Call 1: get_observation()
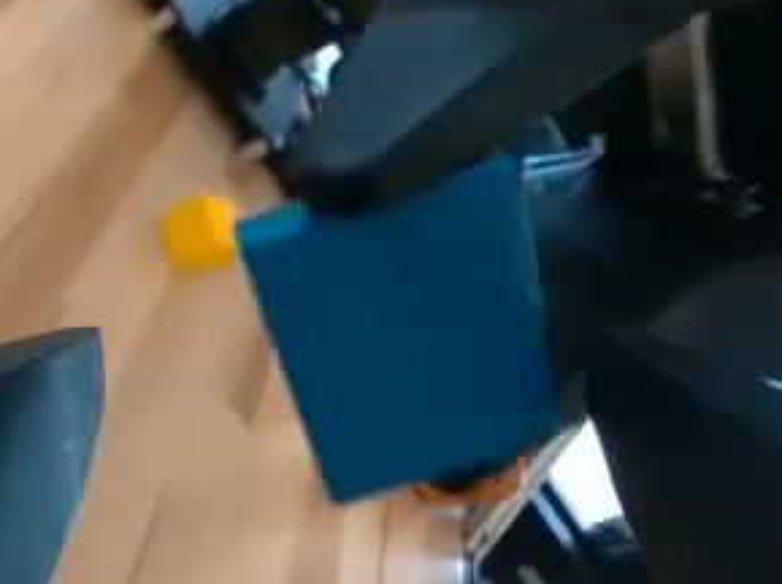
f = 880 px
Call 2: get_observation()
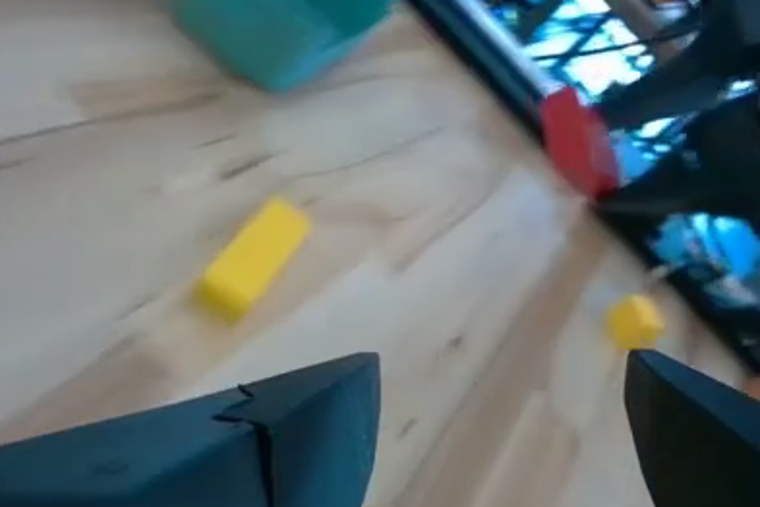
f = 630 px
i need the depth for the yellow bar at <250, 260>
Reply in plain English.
That's 292 mm.
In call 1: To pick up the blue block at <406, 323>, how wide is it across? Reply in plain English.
It measures about 32 mm.
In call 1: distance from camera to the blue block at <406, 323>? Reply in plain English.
Roughly 101 mm.
